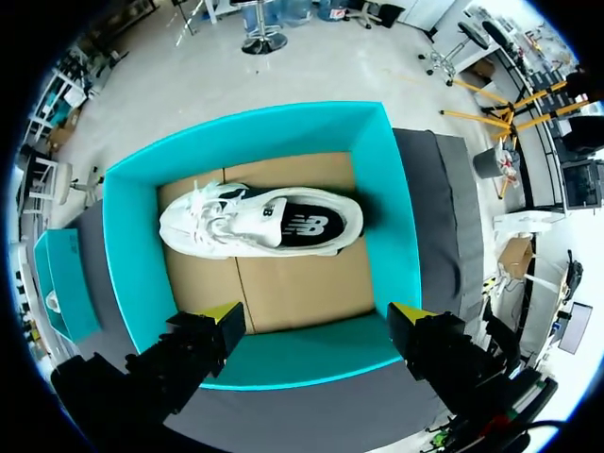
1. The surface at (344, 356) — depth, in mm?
about 211 millimetres
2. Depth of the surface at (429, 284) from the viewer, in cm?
about 33.8 centimetres
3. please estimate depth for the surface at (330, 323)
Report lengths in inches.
about 12.2 inches
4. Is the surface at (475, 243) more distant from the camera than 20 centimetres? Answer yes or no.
yes
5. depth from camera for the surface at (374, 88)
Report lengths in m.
about 1.109 metres
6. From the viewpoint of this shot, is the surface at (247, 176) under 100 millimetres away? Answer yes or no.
no
